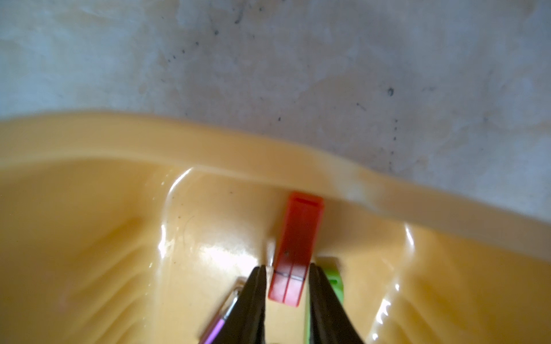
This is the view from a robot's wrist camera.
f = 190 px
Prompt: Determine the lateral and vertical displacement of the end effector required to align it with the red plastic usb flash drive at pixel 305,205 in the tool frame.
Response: right: 1.2 cm, up: 3.2 cm

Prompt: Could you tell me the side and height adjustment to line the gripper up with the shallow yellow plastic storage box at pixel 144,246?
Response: left: 6.7 cm, up: 1.3 cm

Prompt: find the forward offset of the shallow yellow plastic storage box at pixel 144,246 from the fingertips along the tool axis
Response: 0.6 cm

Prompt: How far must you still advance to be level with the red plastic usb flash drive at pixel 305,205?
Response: 1.2 cm

